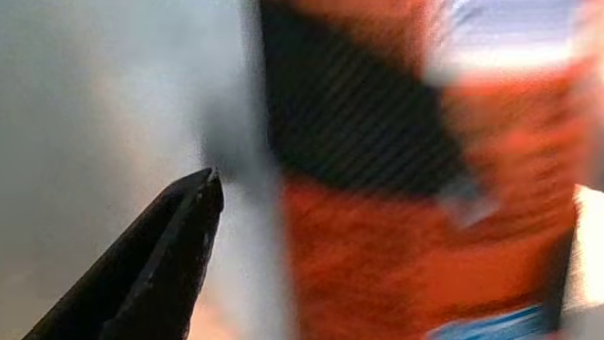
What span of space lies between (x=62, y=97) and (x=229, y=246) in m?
0.051

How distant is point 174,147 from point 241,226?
25mm

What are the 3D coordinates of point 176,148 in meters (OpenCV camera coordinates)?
(-0.029, -0.005, 0.146)

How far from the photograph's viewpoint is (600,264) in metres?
0.155

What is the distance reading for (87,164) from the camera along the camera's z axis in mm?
148

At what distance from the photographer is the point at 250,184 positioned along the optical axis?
0.149 meters

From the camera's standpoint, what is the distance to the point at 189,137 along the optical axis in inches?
5.71

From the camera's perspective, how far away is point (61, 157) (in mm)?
147

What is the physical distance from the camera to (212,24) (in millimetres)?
137

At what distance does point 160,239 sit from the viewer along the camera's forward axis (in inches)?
4.07

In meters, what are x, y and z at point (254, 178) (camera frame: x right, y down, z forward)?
(-0.011, 0.002, 0.148)

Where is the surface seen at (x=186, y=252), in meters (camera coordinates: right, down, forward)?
(-0.020, 0.015, 0.108)

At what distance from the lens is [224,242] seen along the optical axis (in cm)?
15.5

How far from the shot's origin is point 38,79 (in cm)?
14.1
